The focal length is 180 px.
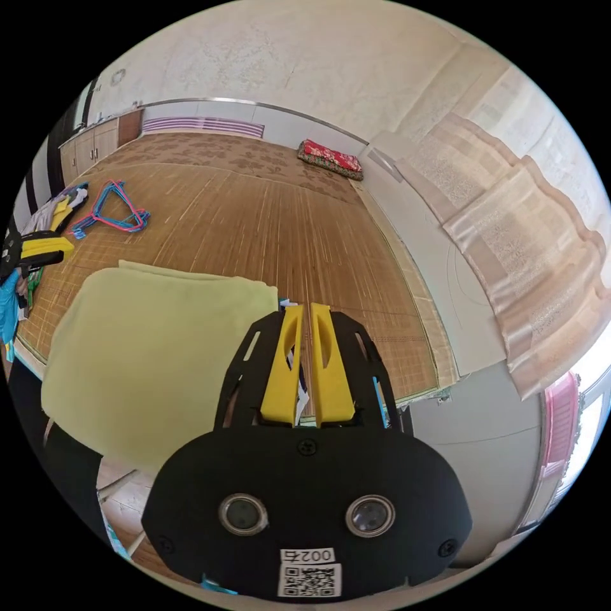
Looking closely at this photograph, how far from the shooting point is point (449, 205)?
0.71 metres

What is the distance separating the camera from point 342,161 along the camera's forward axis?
1.22 metres

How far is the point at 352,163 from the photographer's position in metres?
1.27

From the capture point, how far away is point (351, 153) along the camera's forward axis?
130.4 centimetres

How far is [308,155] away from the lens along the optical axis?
44.81 inches

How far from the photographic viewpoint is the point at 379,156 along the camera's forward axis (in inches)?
44.71
